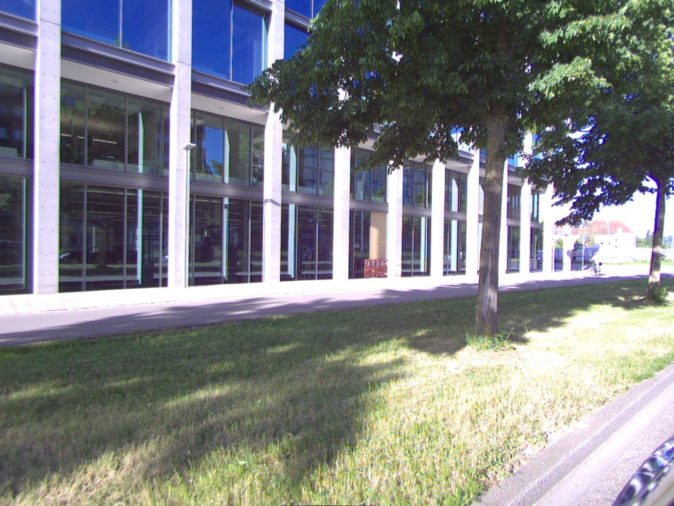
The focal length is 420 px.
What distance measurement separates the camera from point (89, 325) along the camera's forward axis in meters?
7.57

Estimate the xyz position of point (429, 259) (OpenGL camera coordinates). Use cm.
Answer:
(632, -45, -2889)

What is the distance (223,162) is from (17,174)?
689cm

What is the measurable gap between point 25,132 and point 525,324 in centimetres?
1482

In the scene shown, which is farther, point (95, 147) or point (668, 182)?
point (95, 147)

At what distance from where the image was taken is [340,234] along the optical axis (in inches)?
740

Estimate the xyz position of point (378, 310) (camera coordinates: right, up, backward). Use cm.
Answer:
(101, -135, -1041)

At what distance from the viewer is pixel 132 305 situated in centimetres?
987

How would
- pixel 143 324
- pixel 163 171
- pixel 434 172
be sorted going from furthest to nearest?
1. pixel 434 172
2. pixel 163 171
3. pixel 143 324

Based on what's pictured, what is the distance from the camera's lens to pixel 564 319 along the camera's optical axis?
29.1ft

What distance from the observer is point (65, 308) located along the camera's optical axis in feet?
30.2

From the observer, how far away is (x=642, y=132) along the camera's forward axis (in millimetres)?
11171

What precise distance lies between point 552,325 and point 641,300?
7.32 meters

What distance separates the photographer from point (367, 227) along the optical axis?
74.9 ft

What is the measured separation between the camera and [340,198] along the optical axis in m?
18.8

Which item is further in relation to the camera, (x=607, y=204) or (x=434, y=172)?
(x=434, y=172)

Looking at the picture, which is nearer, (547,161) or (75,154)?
(547,161)

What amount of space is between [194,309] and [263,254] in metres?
7.04

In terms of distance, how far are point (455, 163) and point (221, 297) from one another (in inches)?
764

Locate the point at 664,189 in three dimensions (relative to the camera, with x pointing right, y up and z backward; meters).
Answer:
(10.11, 1.89, -13.13)

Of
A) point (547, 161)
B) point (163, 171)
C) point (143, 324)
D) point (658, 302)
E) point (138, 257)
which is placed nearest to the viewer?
point (143, 324)

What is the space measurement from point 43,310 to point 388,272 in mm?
15415

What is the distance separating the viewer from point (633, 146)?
12.2 m
